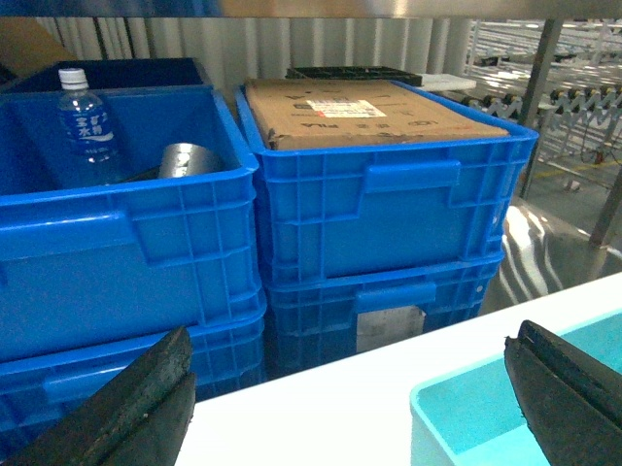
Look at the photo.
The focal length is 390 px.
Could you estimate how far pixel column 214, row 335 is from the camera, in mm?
394mm
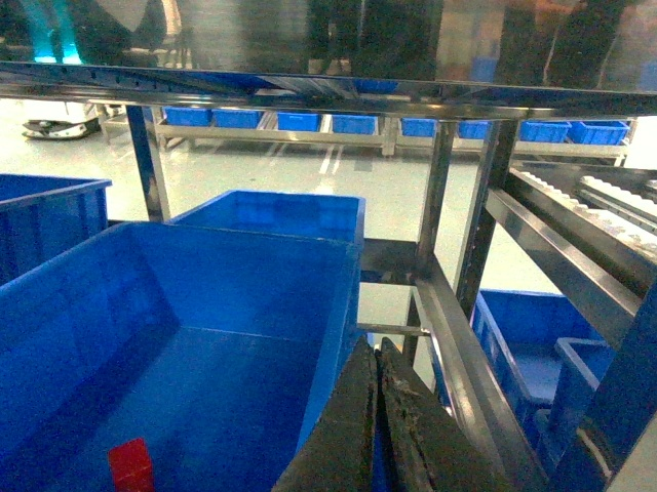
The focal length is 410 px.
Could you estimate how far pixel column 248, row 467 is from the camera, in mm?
413mm
